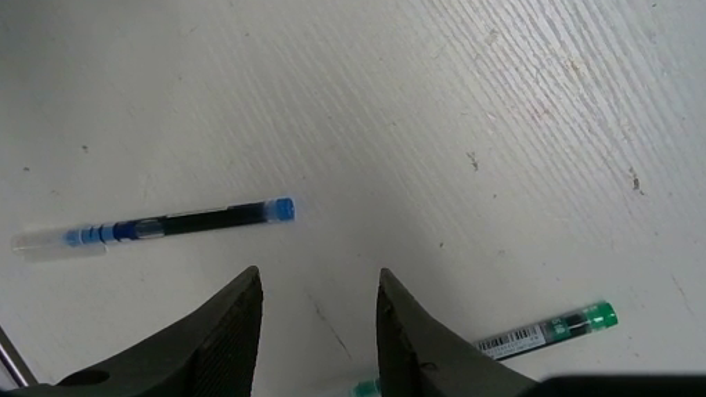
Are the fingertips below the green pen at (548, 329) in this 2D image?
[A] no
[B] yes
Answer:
A
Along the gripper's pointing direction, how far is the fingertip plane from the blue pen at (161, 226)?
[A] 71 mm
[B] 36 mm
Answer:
A
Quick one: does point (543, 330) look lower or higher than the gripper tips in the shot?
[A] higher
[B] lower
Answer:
B
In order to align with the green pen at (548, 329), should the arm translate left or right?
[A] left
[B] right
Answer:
B
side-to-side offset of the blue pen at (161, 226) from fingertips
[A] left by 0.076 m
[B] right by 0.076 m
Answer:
A
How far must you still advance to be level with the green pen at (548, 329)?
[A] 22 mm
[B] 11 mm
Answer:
A
